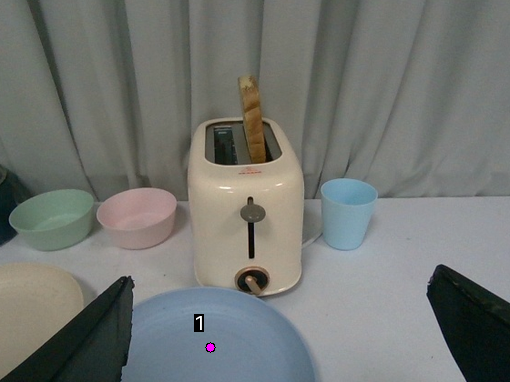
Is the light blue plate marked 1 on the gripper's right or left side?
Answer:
left
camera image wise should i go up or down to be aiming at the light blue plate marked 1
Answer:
down
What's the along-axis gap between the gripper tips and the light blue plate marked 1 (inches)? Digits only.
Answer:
6.6
